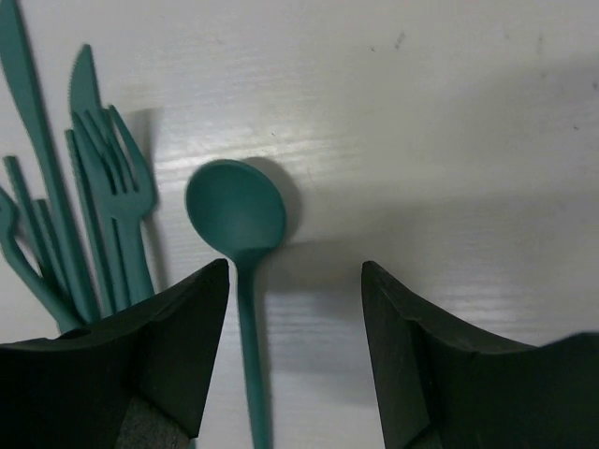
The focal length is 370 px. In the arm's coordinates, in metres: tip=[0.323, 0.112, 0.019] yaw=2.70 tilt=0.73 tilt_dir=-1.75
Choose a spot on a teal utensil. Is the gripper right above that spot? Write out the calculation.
Teal utensil: pixel (236, 208)
Spot straight below the gripper: (297, 264)
Error right in the picture ≈ -0.022 m
Error up in the picture ≈ 0.025 m
Picture right, in the arm's axes = (cos(yaw), sin(yaw)) = (cos(2.70), sin(2.70)) = (-0.904, 0.427)
Picture up, in the arm's axes = (-sin(yaw), cos(yaw)) = (-0.427, -0.904)
Move = error right * picture right + error up * picture up = -0.022 * (-0.904, 0.427) + 0.025 * (-0.427, -0.904) = (0.009, -0.032) m
Goal = tip + move = (0.323, 0.112) + (0.009, -0.032) = (0.332, 0.080) m
Length of the move = sqrt(0.009^2 + (-0.032)^2) = 0.033 m
Lined up (within 0.02 m)? 0.033 >= 0.02, so no
